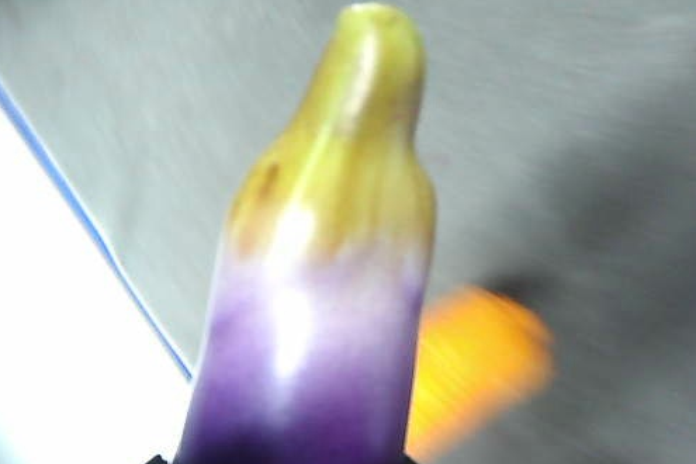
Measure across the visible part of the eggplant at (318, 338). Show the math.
Physical size ≈ 3.4 cm
Endpoints: (209, 325), (414, 351)
Size in the image = sqrt((414 - 209)^2 + (351 - 325)^2) = 207 px
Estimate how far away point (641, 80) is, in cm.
25.2
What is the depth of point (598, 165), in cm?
25.9
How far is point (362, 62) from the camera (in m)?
0.105
